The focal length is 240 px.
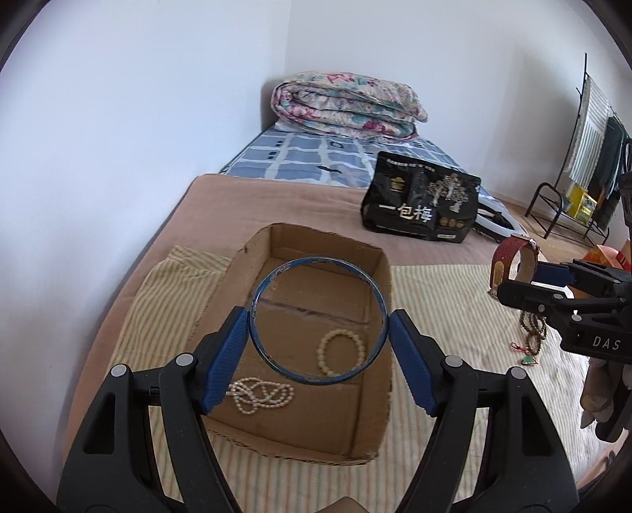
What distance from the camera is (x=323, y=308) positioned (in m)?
0.299

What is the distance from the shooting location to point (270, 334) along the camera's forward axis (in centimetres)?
26.2

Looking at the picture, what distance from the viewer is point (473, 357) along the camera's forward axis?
0.843 ft

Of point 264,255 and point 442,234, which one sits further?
point 442,234

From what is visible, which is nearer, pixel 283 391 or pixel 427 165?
pixel 283 391

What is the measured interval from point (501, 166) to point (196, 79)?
213.6cm

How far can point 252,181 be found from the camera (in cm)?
55.2

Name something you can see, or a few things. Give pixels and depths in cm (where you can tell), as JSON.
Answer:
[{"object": "pearl necklace", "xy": [262, 396]}, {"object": "folded floral quilt", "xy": [348, 104], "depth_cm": 97.2}, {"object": "black printed bag", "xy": [421, 201], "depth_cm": 42.5}, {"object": "open cardboard box", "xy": [387, 284], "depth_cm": 26.9}, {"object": "cream bead bracelet", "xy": [358, 339]}, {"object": "clothes rack", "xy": [559, 212]}]

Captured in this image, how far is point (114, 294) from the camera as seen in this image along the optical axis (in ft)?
0.913

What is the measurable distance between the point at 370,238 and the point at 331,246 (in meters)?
0.136

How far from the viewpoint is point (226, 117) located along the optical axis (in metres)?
0.625

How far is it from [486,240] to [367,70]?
131.0cm

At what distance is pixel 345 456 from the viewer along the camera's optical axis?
16.4 centimetres

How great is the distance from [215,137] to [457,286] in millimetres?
680

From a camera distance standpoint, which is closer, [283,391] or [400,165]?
[283,391]

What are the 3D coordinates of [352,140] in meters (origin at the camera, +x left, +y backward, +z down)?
(-0.167, -1.044, -0.503)

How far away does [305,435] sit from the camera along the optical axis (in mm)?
179

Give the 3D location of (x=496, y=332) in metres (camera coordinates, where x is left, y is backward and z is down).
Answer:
(-0.281, -0.287, 0.130)
